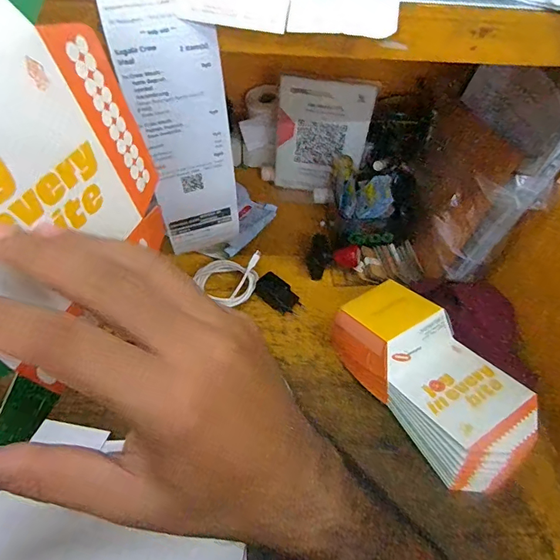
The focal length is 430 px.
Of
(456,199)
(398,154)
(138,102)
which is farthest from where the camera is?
(398,154)

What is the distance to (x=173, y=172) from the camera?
0.401m

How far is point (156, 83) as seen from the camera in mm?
334

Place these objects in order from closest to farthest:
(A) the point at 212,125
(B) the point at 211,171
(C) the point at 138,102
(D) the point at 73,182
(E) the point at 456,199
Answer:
(D) the point at 73,182
(C) the point at 138,102
(A) the point at 212,125
(B) the point at 211,171
(E) the point at 456,199

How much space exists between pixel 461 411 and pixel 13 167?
1.447 feet

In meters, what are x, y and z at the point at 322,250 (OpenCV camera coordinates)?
(0.066, -0.046, 0.672)

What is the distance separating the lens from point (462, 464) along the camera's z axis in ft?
1.421

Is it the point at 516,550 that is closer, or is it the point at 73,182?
the point at 73,182

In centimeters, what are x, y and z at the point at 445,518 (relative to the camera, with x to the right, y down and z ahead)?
(18.8, 26.9, 48.7)

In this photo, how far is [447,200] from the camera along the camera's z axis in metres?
0.596

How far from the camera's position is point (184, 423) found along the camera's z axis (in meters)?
0.159

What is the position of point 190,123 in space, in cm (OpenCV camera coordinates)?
(-7.7, -13.4, 36.9)

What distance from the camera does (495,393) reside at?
1.507ft

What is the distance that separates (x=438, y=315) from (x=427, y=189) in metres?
0.214

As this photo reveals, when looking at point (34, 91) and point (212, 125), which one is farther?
point (212, 125)

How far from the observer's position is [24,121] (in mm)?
189

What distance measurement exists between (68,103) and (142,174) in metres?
0.062

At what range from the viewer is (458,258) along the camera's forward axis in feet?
1.957

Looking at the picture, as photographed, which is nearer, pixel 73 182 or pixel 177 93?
pixel 73 182

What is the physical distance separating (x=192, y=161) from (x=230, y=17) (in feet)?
0.421

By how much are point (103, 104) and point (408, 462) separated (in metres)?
0.479

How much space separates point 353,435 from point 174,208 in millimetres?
341

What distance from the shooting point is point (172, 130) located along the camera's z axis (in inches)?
14.48
